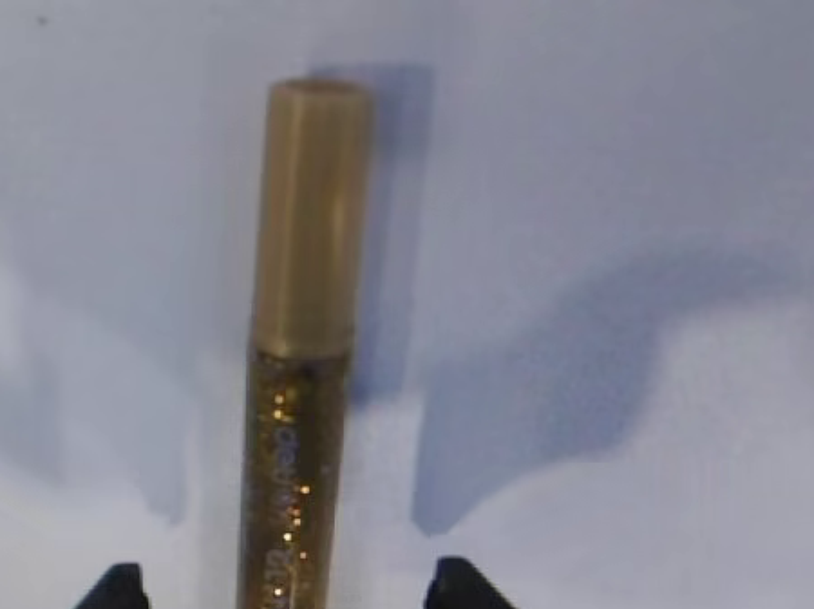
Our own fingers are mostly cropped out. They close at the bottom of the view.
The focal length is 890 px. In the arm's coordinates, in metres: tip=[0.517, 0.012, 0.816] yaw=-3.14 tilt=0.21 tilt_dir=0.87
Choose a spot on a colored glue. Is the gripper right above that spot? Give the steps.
Colored glue: at (290, 454)
Where the gripper would land: (288, 548)
Error right in the picture ≈ 0.000 m
Error up in the picture ≈ 0.016 m
Picture right, in the arm's axes = (cos(yaw), sin(yaw)) = (cos(-3.14), sin(-3.14)) = (-1.000, -0.002)
Picture up, in the arm's axes = (-sin(yaw), cos(yaw)) = (0.002, -1.000)
Move = error right × picture right + error up × picture up = 0.000 × (-1.000, -0.002) + 0.016 × (0.002, -1.000) = (0.000, -0.016) m
Target = tip + move = (0.517, 0.012) + (0.000, -0.016) = (0.517, -0.004) m
Distance to move = √(0.000² + (-0.016)²) = 0.016 m
Lined up (within 0.02 m)? 0.016 < 0.02, so yes
